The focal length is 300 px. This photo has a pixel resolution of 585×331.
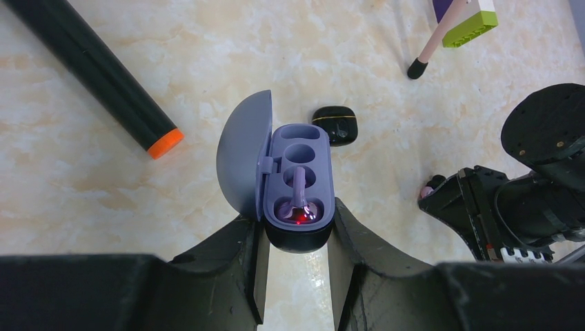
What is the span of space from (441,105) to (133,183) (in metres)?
0.403

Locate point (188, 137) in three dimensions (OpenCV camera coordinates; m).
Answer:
(-0.103, -0.026, 0.282)

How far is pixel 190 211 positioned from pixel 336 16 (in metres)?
0.292

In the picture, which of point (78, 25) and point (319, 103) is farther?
point (319, 103)

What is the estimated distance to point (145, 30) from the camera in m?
0.279

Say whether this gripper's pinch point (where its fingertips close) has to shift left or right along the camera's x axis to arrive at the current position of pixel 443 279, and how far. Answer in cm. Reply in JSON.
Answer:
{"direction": "right", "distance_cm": 1.6}

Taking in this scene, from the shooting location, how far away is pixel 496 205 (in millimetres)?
272

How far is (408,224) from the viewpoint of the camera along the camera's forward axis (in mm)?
374

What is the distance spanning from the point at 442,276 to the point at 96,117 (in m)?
0.295

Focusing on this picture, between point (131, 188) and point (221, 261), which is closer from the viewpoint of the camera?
point (221, 261)

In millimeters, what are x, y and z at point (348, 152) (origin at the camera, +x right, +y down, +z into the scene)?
(61, -16, 352)

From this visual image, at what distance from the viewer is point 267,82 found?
0.323m

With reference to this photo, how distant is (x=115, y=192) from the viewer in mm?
251

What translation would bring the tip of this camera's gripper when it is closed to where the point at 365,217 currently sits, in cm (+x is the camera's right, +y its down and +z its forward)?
(8.0, 4.2, 20.0)

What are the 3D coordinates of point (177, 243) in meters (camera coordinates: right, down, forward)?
(-0.107, 0.069, 0.265)

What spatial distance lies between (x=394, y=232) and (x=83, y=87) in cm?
35.5

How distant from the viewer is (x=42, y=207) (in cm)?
23.0

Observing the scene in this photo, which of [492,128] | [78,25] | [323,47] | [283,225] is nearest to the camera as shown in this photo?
[283,225]

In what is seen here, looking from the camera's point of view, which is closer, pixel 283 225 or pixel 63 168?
pixel 283 225

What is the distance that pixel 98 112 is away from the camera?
10.00 inches

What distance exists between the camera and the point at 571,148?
18.9 cm

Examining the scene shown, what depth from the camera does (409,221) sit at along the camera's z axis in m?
0.375

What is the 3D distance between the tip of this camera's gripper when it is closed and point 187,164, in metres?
0.166

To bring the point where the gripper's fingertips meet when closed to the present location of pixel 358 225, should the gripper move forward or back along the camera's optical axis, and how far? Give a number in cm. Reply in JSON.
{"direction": "back", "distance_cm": 4.6}

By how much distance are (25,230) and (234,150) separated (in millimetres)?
226

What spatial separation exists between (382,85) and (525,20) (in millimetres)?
398

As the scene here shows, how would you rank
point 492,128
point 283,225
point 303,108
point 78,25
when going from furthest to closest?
point 492,128, point 303,108, point 78,25, point 283,225
